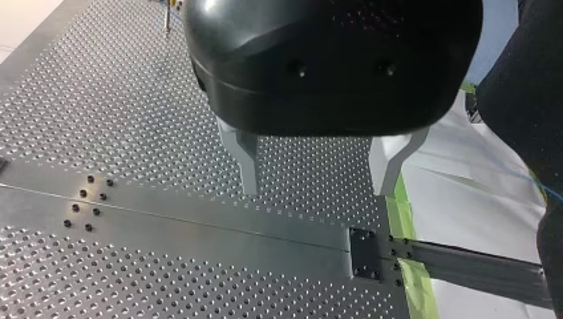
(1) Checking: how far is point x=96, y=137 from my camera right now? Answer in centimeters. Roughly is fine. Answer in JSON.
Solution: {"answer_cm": 72}
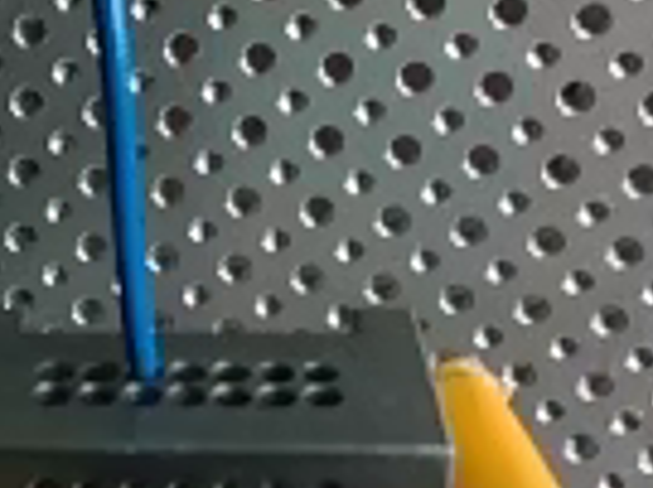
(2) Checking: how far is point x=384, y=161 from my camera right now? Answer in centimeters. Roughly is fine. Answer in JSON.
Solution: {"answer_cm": 38}
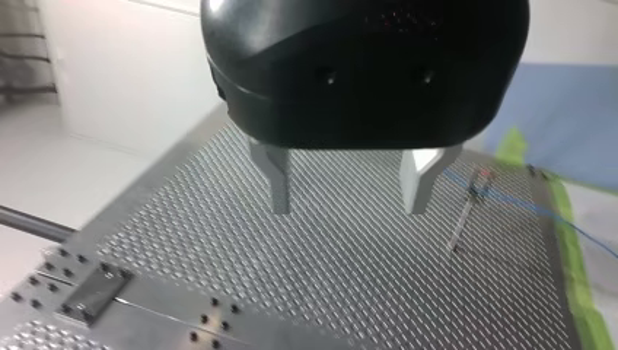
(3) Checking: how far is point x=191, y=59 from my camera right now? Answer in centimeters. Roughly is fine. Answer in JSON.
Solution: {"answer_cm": 171}
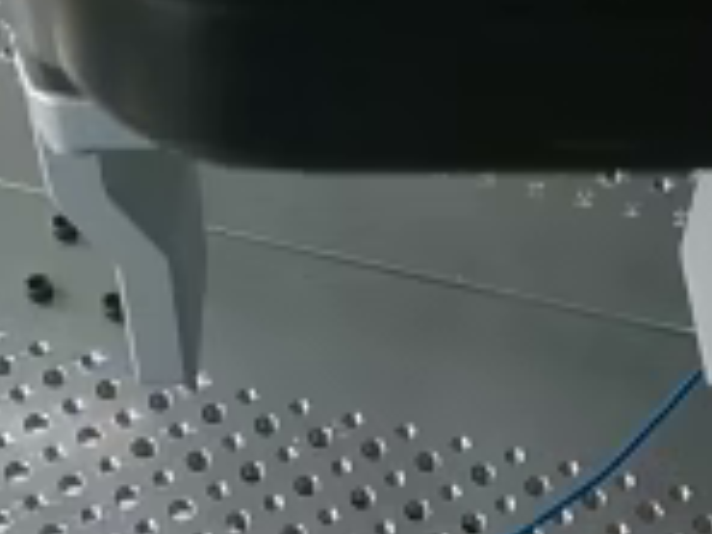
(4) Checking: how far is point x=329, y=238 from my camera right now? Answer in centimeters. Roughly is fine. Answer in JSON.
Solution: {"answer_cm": 58}
